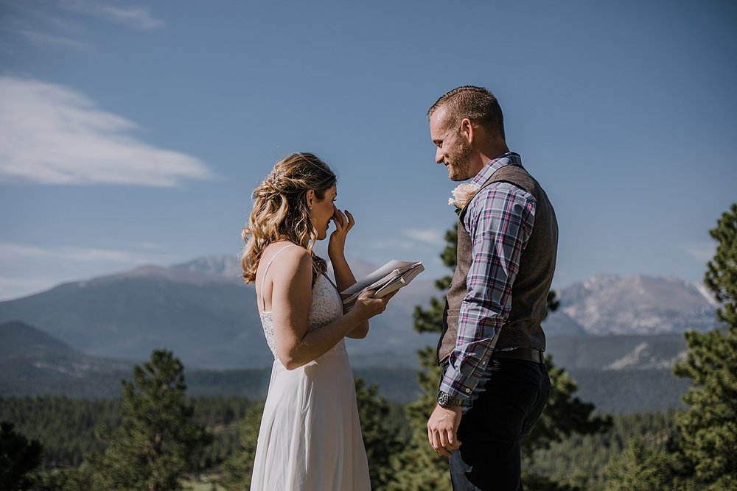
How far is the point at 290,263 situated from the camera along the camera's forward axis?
135 inches

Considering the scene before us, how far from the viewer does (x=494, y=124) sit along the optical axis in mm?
3205

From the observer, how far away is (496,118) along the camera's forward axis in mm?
3213

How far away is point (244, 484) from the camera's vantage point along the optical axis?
133ft

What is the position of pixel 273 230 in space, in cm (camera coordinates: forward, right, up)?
(368, -50, 8)

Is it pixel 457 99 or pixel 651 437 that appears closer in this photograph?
pixel 457 99

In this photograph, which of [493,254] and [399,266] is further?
[399,266]

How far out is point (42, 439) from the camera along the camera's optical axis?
79.7m

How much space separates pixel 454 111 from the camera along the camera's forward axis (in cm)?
321

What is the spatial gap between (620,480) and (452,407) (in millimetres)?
53943

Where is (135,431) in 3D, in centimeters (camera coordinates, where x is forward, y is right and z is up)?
(2908, -964, -770)

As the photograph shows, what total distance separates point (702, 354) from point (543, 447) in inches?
192

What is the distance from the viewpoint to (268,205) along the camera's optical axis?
3707 mm

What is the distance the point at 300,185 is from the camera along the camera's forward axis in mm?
3666

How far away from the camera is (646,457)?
148 ft

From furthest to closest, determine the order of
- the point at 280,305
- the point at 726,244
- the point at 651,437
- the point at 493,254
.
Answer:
the point at 651,437 > the point at 726,244 > the point at 280,305 > the point at 493,254

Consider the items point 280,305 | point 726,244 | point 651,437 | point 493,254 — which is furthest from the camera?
point 651,437

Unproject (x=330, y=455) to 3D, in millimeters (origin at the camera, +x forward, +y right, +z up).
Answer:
(3617, -195, -1080)

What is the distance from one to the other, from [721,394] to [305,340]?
16789 mm

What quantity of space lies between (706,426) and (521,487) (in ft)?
55.9

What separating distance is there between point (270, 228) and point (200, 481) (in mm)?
26664

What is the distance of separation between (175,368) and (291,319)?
27.9m

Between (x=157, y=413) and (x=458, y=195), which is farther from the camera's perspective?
(x=157, y=413)
